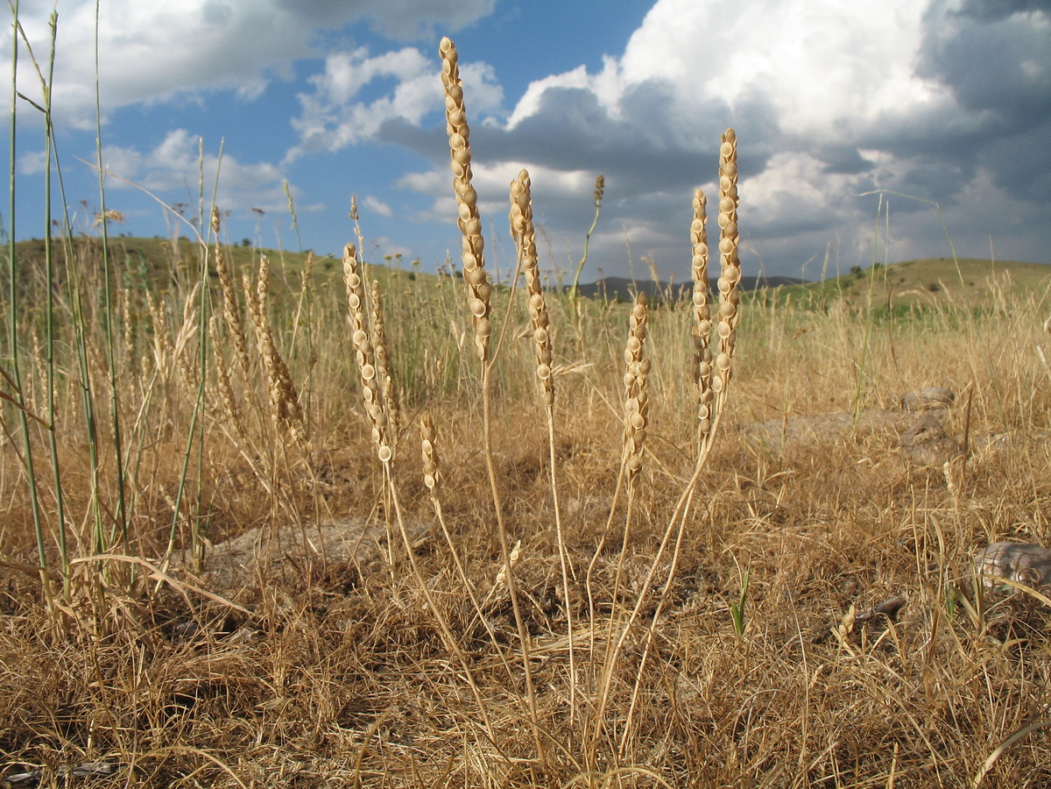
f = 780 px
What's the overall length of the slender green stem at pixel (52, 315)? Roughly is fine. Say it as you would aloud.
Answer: thirty-four centimetres
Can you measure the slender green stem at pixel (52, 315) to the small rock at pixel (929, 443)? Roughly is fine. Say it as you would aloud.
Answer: seventy-four centimetres
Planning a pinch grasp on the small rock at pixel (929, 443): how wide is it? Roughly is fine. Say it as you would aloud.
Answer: six centimetres
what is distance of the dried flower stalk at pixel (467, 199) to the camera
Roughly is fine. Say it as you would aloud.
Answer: twenty-seven centimetres
